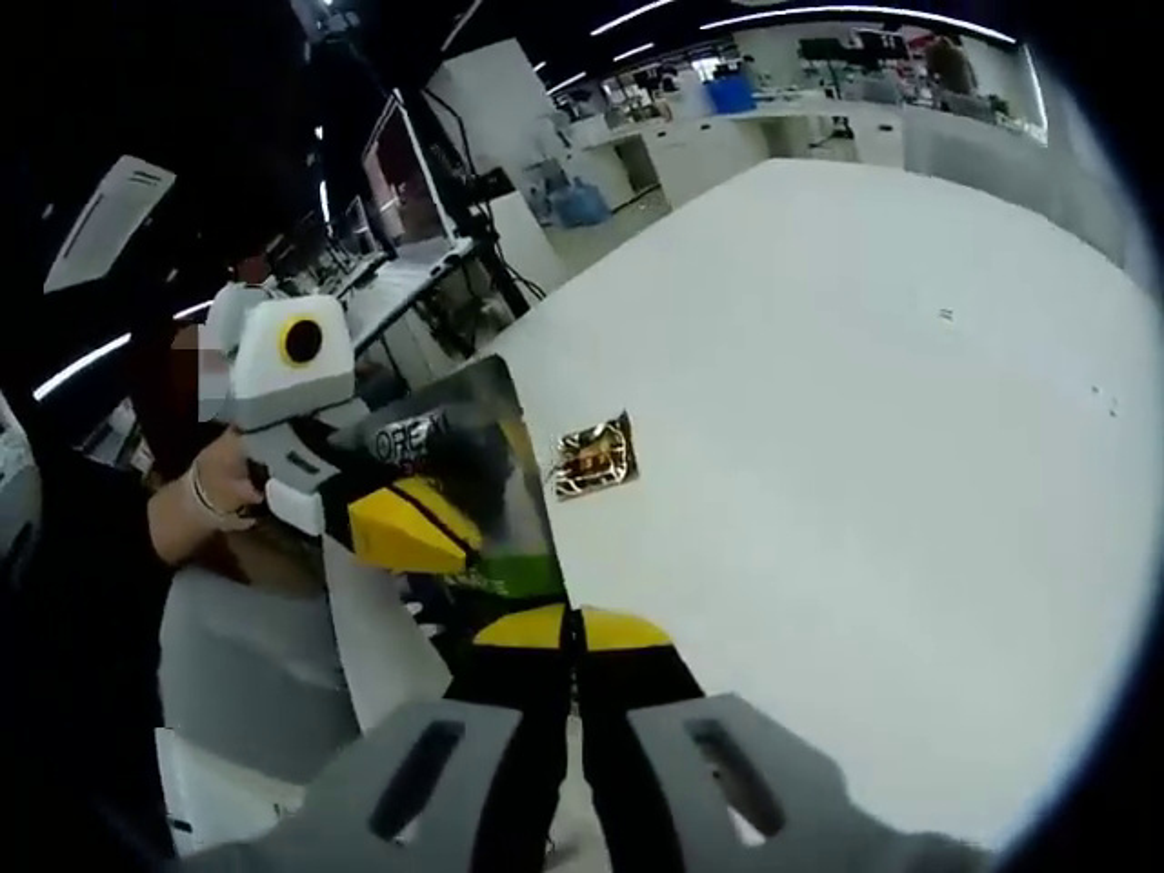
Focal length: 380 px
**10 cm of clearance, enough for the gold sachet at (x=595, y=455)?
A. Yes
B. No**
A

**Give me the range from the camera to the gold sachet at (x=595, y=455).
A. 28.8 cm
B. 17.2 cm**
A

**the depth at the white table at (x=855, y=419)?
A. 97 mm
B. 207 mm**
B

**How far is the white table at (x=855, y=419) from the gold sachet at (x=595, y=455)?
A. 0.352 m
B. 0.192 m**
B

